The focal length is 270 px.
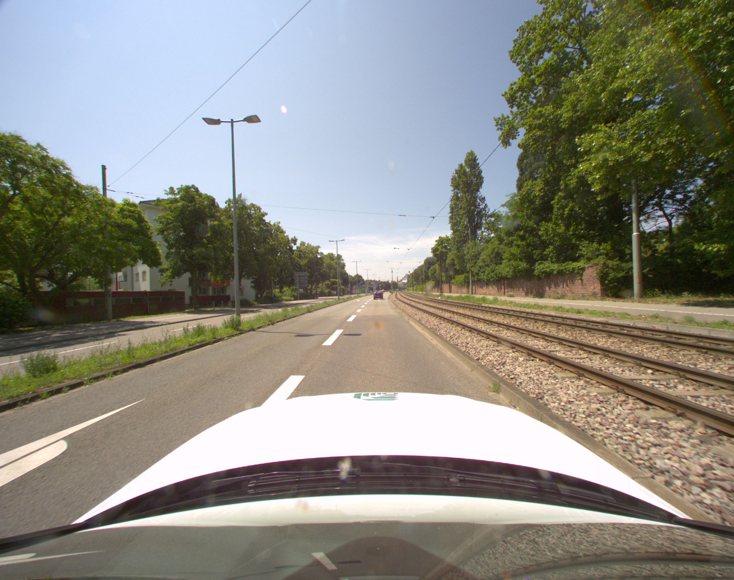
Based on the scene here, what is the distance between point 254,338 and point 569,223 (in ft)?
76.5

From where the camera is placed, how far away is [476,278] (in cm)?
4074

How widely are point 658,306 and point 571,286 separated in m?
7.74

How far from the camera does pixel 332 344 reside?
802cm

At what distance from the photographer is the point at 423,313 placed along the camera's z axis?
1629 centimetres

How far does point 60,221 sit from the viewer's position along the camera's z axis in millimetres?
15624

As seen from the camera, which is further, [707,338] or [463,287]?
[463,287]

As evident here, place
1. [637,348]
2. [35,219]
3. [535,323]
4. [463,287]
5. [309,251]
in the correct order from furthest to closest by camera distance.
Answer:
[309,251] → [463,287] → [35,219] → [535,323] → [637,348]

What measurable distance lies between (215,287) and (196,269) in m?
17.4

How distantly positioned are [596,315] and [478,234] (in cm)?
3596

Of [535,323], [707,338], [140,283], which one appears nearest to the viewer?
[707,338]

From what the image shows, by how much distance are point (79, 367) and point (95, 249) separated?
573 inches

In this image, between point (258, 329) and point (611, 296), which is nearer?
point (258, 329)

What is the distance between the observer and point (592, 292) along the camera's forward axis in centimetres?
1793

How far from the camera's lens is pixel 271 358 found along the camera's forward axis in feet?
21.3

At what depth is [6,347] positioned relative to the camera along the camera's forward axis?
9680 mm

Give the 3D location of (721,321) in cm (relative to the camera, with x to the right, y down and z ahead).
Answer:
(919, 85, 723)

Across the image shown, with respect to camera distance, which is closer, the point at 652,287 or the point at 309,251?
the point at 652,287

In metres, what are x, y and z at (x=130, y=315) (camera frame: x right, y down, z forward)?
(-20.43, 2.28, 23.23)

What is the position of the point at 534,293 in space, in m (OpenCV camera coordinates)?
(14.97, 0.46, 25.38)

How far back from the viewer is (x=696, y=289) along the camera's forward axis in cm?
1629

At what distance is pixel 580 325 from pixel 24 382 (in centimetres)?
1248

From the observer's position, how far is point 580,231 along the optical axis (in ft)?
64.9
